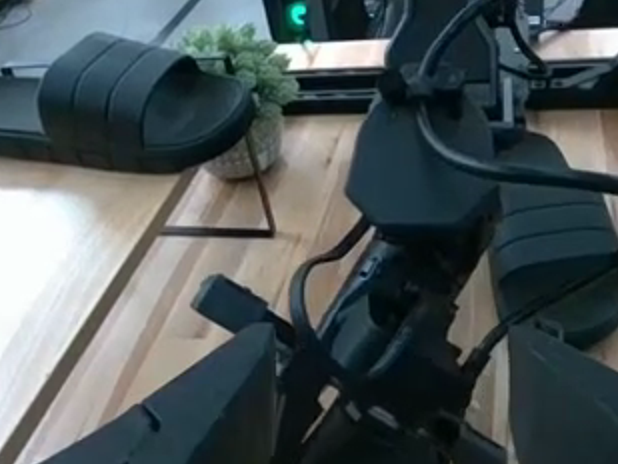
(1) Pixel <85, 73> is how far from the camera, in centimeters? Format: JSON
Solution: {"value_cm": 43.5}
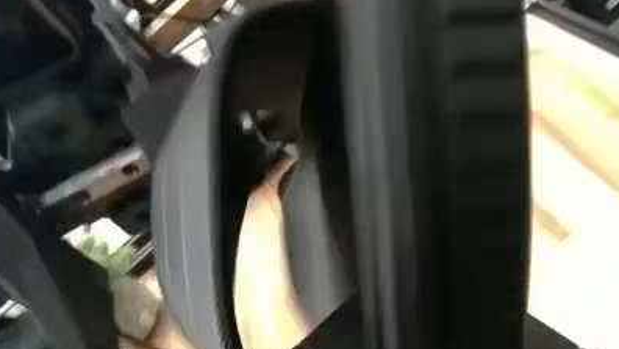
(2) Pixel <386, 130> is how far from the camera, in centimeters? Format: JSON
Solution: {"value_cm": 6.5}
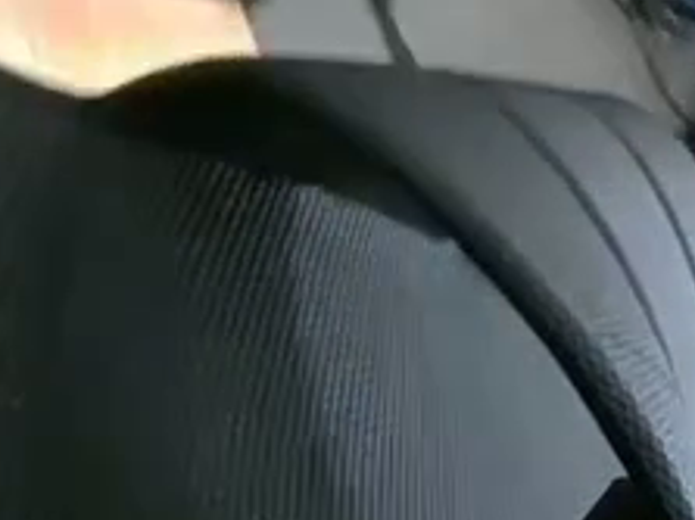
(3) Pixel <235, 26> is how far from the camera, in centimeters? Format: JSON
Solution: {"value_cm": 49.7}
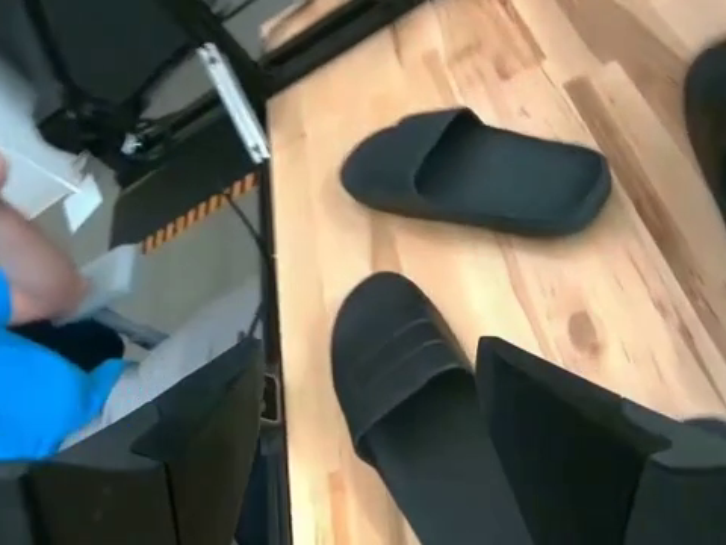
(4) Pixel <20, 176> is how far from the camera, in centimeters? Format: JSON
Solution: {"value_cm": 260.9}
